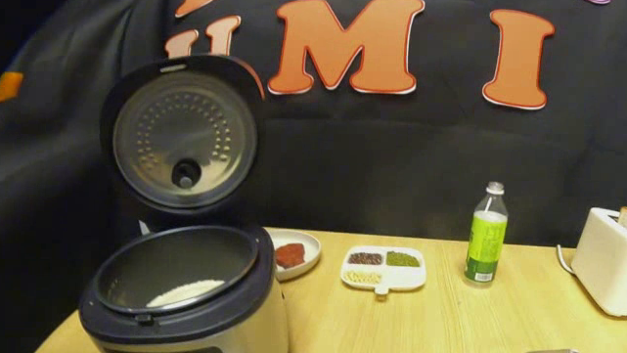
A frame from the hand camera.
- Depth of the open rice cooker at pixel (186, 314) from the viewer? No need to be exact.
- Roughly 0.22 meters
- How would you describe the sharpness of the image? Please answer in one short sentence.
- The image is somewhat soft and lacks fine detail, although the main objects remain recognisable.
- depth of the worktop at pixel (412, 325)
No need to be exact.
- Roughly 0.38 meters
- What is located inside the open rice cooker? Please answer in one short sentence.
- A white substance resembling rice is inside the rice cooker.
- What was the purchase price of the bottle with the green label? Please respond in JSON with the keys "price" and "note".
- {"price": null, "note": "The purchase price cannot be determined from the photo."}
